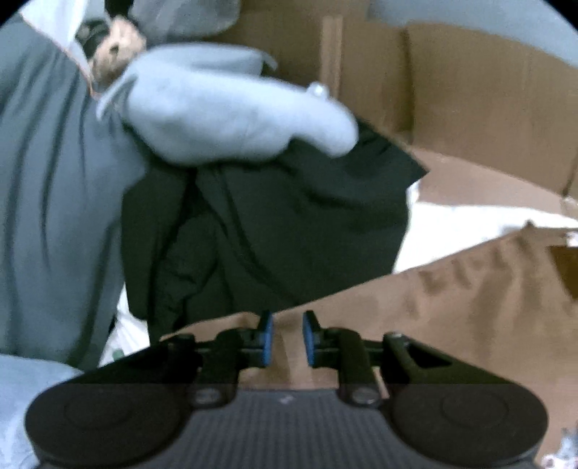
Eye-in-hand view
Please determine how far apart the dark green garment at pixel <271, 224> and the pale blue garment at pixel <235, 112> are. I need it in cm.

9.9 cm

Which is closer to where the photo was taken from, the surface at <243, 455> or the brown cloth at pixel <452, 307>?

The surface at <243, 455>

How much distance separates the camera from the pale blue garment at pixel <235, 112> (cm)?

19.4 cm

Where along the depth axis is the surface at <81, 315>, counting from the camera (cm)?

20.7 cm

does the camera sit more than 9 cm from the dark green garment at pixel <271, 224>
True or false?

True

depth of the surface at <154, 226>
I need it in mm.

228 mm

